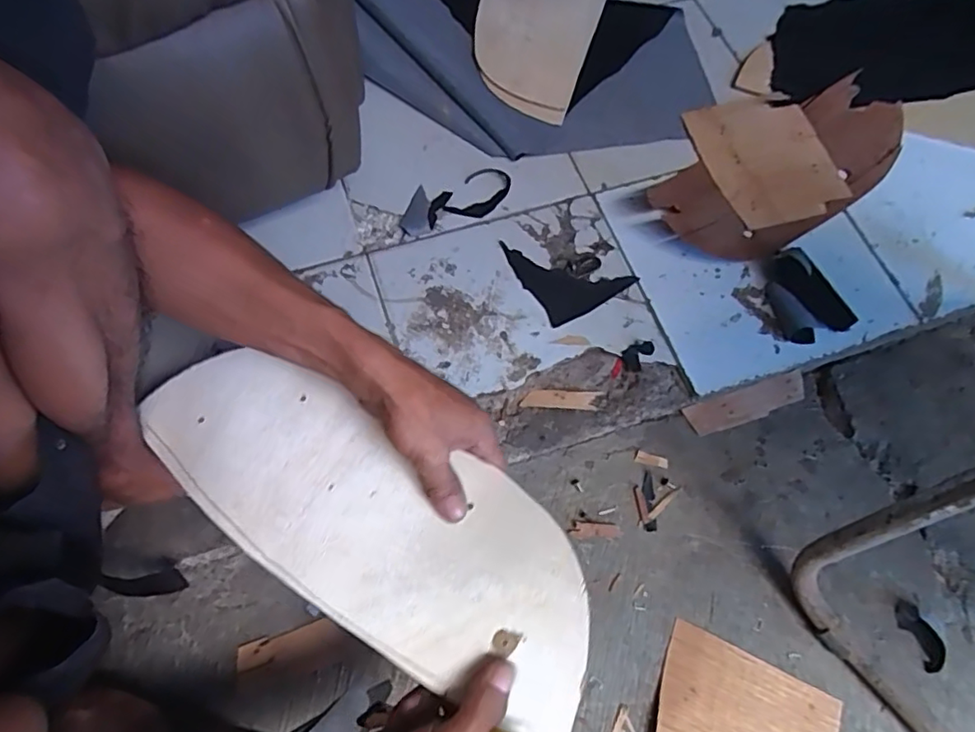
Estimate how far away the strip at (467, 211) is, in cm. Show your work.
Endpoints: (429, 227), (510, 176)
Real span ≈ 12.0 cm
Span in pixels = sqrt((510 - 429)^2 + (227 - 176)^2) = 96 px
Focal length ≈ 580 px
Depth = focal length * real span / span in pixels = 580 * 12.0 / 96 = 72.5 cm
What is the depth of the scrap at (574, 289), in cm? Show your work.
Endpoints: (499, 244), (638, 279)
Real span ≈ 17.2 cm
Span in pixels = sqrt((638 - 499)^2 + (279 - 244)^2) = 143 px
Depth = focal length * real span / span in pixels = 580 * 17.2 / 143 = 69.8 cm
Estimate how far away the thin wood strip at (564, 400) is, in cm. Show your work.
Endpoints: (523, 398), (597, 401)
Real span ≈ 8.3 cm
Span in pixels = sqrt((597 - 523)^2 + (401 - 398)^2) = 74 px
Depth = focal length * real span / span in pixels = 580 * 8.3 / 74 = 65.1 cm
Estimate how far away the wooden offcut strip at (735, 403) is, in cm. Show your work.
Endpoints: (686, 421), (804, 384)
Real span ≈ 13.8 cm
Span in pixels = sqrt((804 - 686)^2 + (421 - 384)^2) = 124 px
Depth = focal length * real span / span in pixels = 580 * 13.8 / 124 = 64.5 cm
